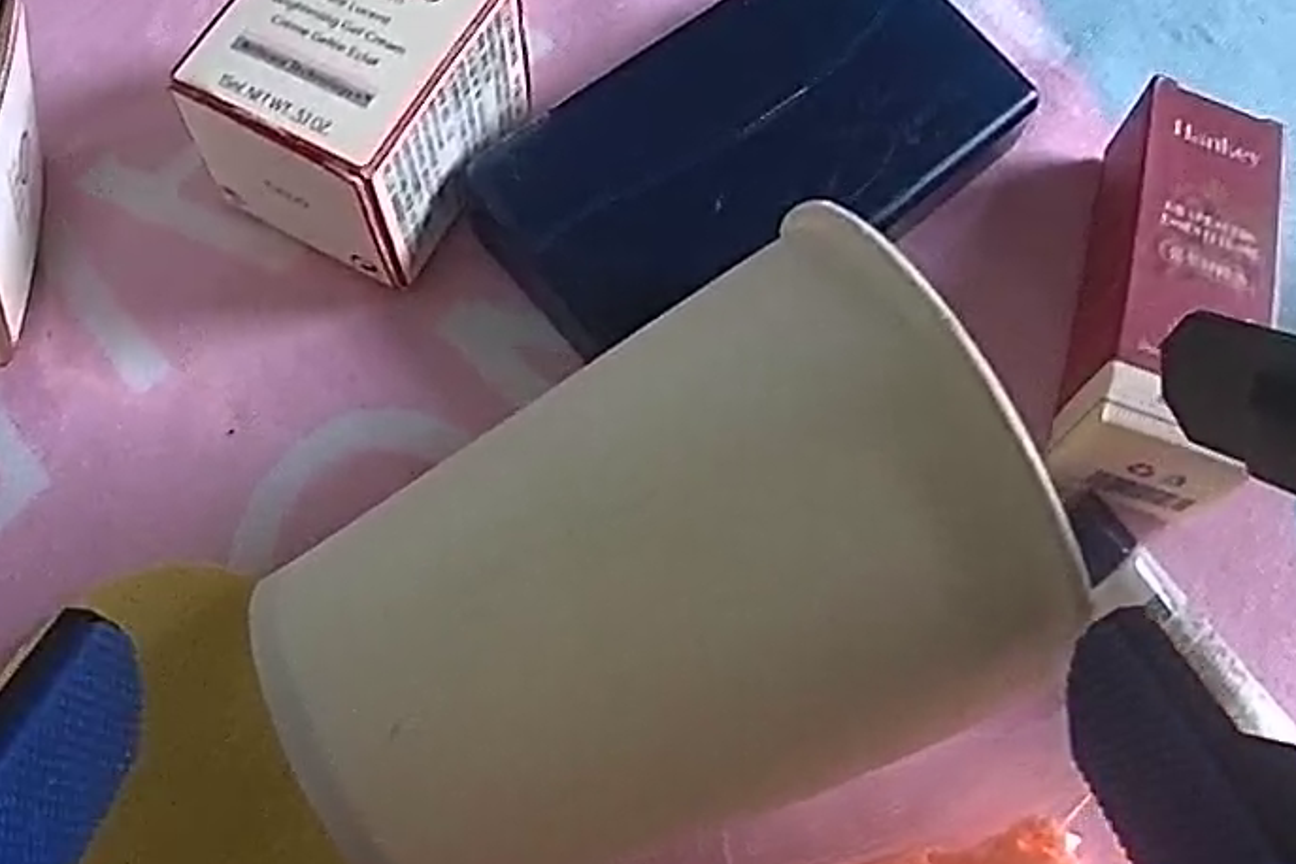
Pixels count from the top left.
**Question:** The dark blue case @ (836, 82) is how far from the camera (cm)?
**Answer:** It's roughly 19.2 cm from the lens.

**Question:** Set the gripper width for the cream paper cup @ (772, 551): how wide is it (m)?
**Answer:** It measures about 0.055 m.

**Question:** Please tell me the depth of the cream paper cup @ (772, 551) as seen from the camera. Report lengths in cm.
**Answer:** Its depth is about 11.6 cm.

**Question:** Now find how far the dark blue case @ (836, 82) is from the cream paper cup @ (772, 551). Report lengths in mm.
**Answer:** Roughly 102 mm.

